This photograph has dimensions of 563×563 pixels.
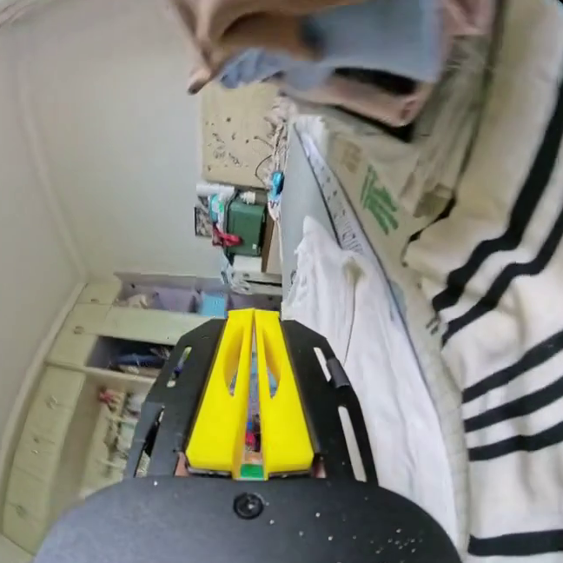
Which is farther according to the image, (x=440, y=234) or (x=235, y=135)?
(x=235, y=135)

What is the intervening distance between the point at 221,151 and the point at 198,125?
1.252 feet

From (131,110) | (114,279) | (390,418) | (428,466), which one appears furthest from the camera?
(114,279)

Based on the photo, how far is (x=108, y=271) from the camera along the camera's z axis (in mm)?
3277

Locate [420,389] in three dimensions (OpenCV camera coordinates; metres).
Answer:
(0.174, 0.123, 0.253)

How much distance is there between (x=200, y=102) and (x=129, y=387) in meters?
3.428

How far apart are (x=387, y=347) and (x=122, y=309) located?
360.2cm

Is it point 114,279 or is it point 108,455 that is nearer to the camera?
point 108,455

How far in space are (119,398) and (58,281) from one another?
1953 millimetres

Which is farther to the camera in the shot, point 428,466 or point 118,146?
point 118,146

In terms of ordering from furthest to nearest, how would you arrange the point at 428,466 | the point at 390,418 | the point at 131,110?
the point at 131,110 → the point at 390,418 → the point at 428,466

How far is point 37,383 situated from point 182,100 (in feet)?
12.661

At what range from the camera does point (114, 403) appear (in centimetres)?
251.8

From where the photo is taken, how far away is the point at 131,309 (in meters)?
3.032

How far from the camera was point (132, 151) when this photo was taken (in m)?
2.268

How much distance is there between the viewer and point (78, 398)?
2064 mm

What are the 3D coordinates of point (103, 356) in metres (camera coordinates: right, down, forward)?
(-2.404, 0.965, 2.618)

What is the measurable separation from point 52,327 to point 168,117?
3159 millimetres

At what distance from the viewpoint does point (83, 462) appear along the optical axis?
1872 mm

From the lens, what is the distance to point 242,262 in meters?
2.751

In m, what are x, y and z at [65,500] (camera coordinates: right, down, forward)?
(-2.512, 2.541, 1.308)

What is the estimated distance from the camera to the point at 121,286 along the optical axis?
3.316 meters

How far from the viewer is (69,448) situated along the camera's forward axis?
170.0 cm
